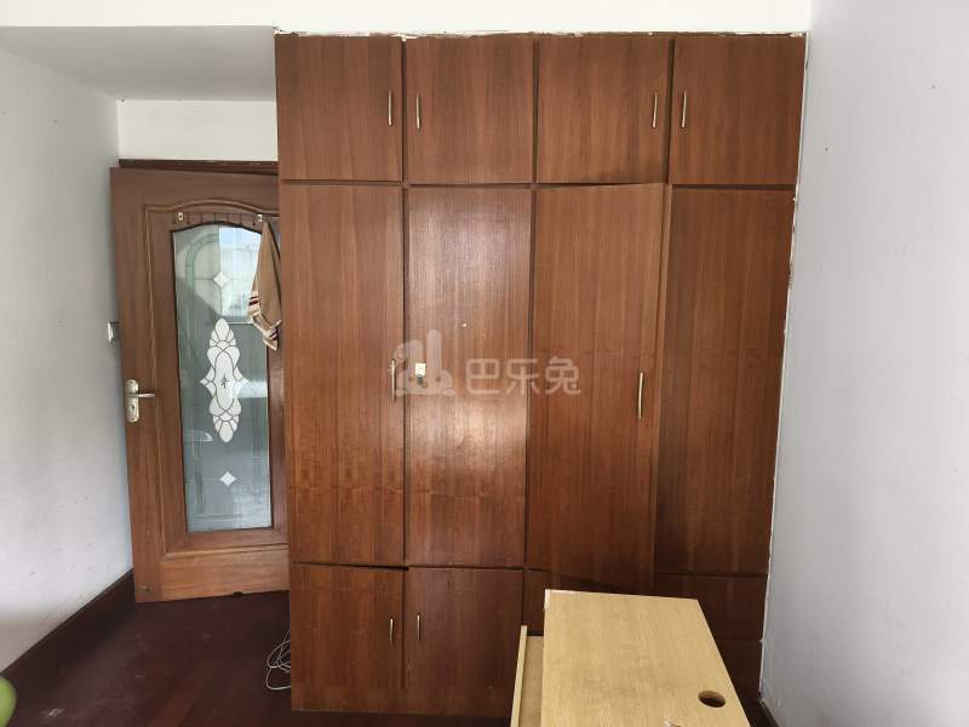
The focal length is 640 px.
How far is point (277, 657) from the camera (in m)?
2.590
